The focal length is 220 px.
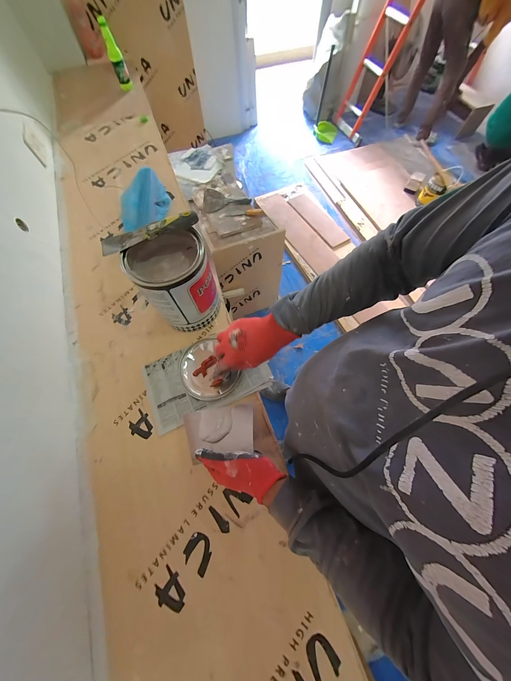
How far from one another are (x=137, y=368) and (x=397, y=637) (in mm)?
599

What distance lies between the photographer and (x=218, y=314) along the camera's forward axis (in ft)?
2.00

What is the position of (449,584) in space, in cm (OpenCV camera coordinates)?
(12.6, 15.8, 14.5)

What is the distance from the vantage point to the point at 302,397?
0.34 m

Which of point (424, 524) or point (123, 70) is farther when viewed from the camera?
point (123, 70)

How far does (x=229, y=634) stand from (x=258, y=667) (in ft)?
0.21

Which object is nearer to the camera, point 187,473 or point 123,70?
point 187,473

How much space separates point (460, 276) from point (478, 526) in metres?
0.18

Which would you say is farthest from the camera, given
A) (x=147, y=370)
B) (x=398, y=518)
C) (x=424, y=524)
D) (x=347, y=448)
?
(x=147, y=370)

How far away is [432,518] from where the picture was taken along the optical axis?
0.509 ft

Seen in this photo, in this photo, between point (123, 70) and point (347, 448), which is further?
point (123, 70)

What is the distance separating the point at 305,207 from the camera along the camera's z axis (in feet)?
6.55

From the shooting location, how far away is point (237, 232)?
103.8 cm

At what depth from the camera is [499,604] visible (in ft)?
0.40

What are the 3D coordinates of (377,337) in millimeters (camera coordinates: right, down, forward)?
(154, -4, 284)

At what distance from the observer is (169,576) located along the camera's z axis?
416 millimetres

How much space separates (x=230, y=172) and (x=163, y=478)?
141.0 centimetres

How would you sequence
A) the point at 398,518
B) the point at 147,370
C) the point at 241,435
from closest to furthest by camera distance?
the point at 398,518 < the point at 241,435 < the point at 147,370

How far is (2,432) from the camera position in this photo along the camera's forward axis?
0.44 m

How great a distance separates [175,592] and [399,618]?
14.72 inches

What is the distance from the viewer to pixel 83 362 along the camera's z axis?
0.57 m

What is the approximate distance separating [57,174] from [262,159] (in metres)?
2.08

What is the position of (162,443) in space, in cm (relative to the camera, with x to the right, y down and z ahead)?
(-20.6, 22.8, 49.8)
